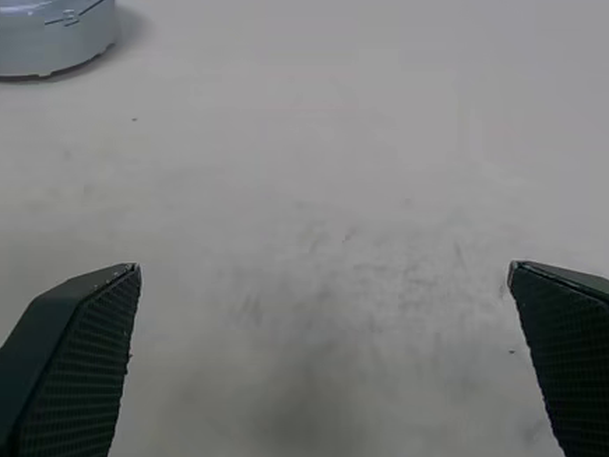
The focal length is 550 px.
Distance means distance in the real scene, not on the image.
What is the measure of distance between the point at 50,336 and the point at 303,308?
0.361 ft

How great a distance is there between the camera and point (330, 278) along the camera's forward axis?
0.182 meters

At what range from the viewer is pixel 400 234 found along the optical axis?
0.199 meters

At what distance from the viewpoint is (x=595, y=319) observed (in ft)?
0.265

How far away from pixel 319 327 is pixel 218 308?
3.1cm

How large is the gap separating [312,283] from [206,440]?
2.48 inches

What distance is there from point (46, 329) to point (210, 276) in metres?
0.110

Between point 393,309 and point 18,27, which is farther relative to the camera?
point 18,27

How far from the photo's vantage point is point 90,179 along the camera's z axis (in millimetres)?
208

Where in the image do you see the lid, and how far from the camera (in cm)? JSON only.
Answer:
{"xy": [23, 7], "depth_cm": 23.8}

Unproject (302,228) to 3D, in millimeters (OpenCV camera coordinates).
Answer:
(-1, 0, 198)

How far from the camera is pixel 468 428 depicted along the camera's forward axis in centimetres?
14.7

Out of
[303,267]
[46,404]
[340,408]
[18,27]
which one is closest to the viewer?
[46,404]

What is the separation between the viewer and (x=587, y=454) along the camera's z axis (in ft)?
0.270

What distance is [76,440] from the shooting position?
2.75 inches

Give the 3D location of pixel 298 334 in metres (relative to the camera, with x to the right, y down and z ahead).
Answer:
(-0.002, 0.032, 0.166)

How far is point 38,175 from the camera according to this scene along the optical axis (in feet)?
0.680

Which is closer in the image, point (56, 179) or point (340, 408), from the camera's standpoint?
point (340, 408)
